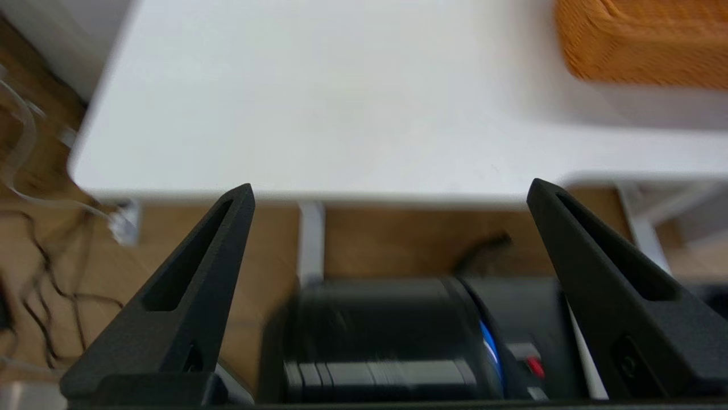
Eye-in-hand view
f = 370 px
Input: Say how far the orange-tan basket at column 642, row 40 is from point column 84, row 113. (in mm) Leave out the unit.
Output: 1463
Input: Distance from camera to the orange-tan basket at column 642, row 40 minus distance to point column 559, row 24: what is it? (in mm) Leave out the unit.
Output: -103
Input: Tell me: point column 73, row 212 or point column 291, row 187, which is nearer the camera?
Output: point column 291, row 187
